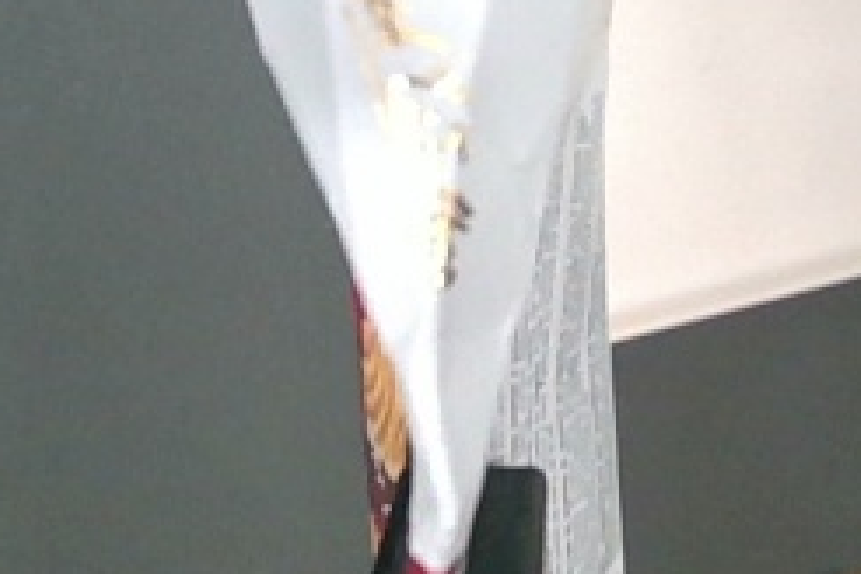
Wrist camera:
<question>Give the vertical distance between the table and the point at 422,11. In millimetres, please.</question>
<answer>Roughly 299 mm</answer>
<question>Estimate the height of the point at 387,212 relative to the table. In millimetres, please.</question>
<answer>Roughly 303 mm</answer>
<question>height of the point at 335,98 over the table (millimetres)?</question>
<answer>Roughly 301 mm</answer>
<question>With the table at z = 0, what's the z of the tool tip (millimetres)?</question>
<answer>Roughly 273 mm</answer>
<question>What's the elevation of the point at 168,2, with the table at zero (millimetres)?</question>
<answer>Roughly 0 mm</answer>
